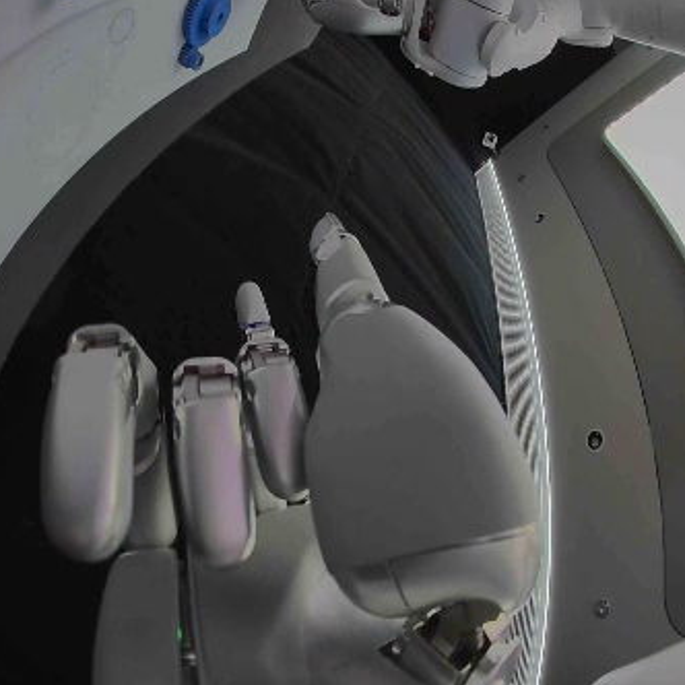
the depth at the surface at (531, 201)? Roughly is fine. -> About 1.7 metres.
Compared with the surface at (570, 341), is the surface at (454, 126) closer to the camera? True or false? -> False.
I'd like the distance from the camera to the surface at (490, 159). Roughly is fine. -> About 2.5 metres.
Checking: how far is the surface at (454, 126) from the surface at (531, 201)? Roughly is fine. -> About 1.2 metres.
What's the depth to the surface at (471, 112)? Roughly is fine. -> About 2.3 metres.
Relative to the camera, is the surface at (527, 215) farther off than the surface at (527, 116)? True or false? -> False.
